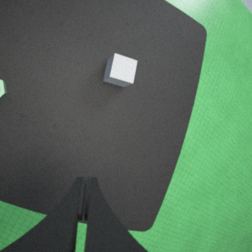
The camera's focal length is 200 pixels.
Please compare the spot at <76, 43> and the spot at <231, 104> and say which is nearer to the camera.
the spot at <76, 43>
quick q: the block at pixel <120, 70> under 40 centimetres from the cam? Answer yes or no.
yes
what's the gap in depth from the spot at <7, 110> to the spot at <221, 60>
13.0 centimetres
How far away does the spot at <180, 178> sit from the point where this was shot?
30.3 centimetres
